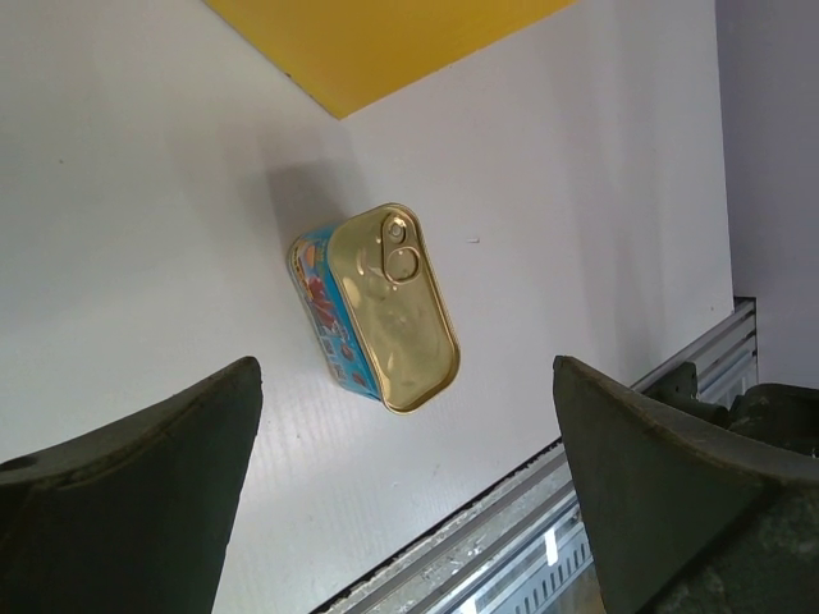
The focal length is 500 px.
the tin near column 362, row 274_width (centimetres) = 6.8
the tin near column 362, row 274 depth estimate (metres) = 0.233
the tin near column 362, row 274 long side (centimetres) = 9.8
